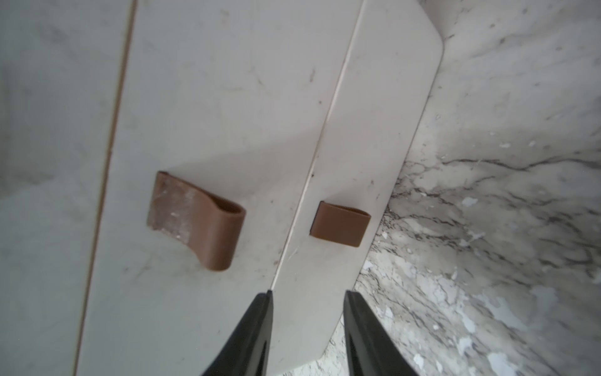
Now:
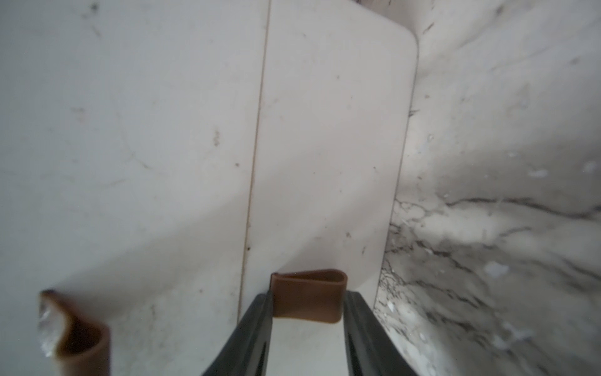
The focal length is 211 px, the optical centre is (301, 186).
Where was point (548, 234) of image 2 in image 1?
[503, 179]
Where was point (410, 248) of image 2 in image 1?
[408, 193]
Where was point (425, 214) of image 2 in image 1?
[425, 170]
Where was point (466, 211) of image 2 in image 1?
[456, 167]
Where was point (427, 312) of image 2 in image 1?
[416, 234]
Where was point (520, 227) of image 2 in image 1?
[488, 176]
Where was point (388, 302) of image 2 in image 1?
[383, 232]
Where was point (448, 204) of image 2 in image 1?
[443, 163]
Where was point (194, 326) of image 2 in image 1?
[265, 222]
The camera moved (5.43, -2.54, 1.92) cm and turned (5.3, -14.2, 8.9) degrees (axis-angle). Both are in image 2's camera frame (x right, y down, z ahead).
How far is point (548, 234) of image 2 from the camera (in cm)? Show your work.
Same point in image 1: (503, 179)
Lens distortion: small
With the camera's turn undone = (503, 179) rotated by (-5.3, 14.2, -8.9) degrees = (632, 152)
Disparity in x = 632 - 548 = 84 px
Pixels from centre = 632 - 301 = 331 px
Depth = (focal length × move right - pixels from centre × move ahead) / disparity = (211 × 5.43 - 331 × 1.92) / 84 = (1145.73 - 635.52) / 84 = 510.21 / 84 = 6.1 cm
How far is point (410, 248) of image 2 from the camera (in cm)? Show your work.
Same point in image 1: (408, 193)
Lens distortion: small
With the camera's turn undone = (408, 193) rotated by (-5.3, 14.2, -8.9) degrees = (487, 191)
Disparity in x = 487 - 410 = 77 px
Pixels from centre = 487 - 301 = 186 px
Depth = (focal length × move right - pixels from centre × move ahead) / disparity = (211 × 5.43 - 186 × 1.92) / 77 = (1145.73 - 357.12) / 77 = 788.61 / 77 = 10.2 cm
